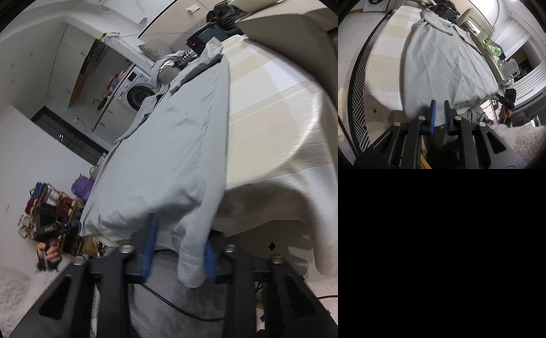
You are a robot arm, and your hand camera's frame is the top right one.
Camera-wise, the table near column 381, row 72 or the spot at pixel column 489, row 45, which is closer?
a) the spot at pixel column 489, row 45
b) the table near column 381, row 72
-> b
I'm wondering how far the table near column 381, row 72 is from the grey shirt near column 442, row 62.
a) 409 millimeters
b) 680 millimeters
c) 246 millimeters
d) 148 millimeters
-> d
Am I right that the spot at pixel column 478, row 22 is closer to the camera than the grey shirt near column 442, row 62, or not?
a) Yes
b) No
-> b
Camera-to-spot at pixel column 374, row 91 range?
a) 166 millimeters
b) 93 millimeters
-> b
